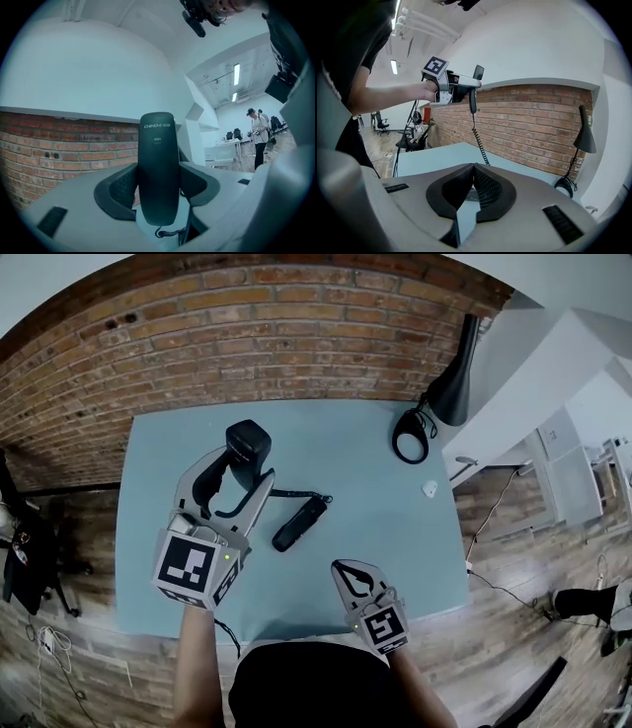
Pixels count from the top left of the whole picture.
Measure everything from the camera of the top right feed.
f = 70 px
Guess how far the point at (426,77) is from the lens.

17.9 cm.

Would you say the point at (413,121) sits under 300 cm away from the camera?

Yes.

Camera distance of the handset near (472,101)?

24.7 cm.

